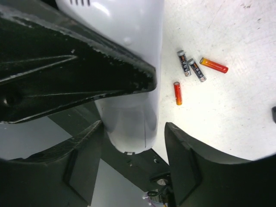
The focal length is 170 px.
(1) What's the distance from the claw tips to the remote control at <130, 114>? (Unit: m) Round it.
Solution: About 0.04 m from the remote control at <130, 114>.
